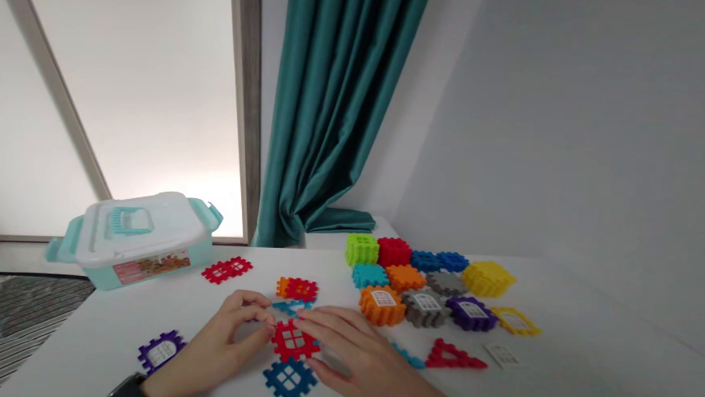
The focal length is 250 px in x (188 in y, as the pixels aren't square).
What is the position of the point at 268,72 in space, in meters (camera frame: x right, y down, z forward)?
(-0.287, -0.590, 0.812)

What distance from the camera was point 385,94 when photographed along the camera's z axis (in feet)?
2.684

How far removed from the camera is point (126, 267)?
13.18 inches

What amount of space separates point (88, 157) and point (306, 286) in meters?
1.269

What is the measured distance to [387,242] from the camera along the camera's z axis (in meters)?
0.553

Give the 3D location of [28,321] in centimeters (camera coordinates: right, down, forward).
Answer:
(-70.2, 37.0, 38.8)

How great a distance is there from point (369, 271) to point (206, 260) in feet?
1.023

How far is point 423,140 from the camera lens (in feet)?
3.696

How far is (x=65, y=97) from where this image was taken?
2.243 feet

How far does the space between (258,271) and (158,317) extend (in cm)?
18.7

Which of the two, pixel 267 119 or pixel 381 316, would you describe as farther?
pixel 267 119

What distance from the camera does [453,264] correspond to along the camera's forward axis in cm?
59.1

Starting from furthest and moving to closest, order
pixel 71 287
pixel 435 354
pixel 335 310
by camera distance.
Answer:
pixel 71 287, pixel 435 354, pixel 335 310

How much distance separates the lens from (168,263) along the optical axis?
386 millimetres

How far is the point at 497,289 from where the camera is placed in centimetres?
53.1

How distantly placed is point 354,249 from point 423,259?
0.510 ft

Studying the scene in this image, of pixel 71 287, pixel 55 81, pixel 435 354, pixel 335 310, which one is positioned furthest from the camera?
pixel 55 81

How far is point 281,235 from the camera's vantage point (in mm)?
1198

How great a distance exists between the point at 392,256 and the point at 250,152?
763mm

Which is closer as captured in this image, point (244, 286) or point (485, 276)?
point (244, 286)

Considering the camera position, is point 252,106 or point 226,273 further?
point 252,106

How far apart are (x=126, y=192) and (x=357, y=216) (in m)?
1.365

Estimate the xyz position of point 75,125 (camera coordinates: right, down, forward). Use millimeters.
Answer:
(-1145, -409, 754)
